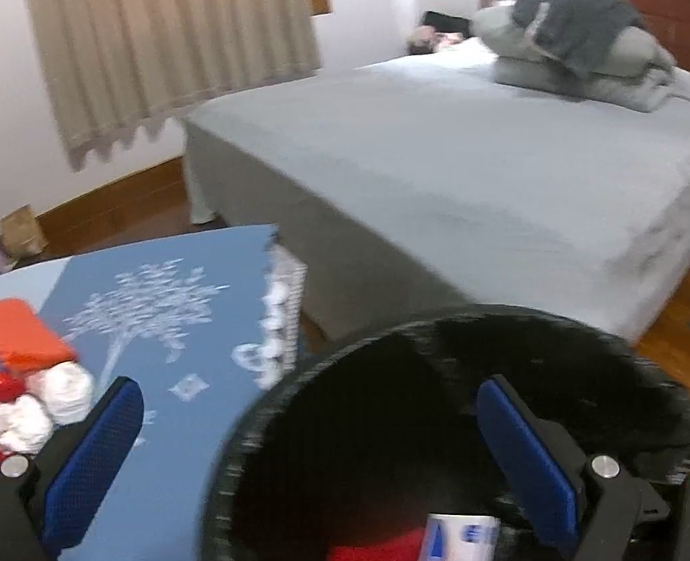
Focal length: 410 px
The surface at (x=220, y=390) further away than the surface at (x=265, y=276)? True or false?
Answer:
False
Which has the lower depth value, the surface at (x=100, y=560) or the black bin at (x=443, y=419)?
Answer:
The surface at (x=100, y=560)
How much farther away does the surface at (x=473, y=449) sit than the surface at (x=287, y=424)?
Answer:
2.1 inches
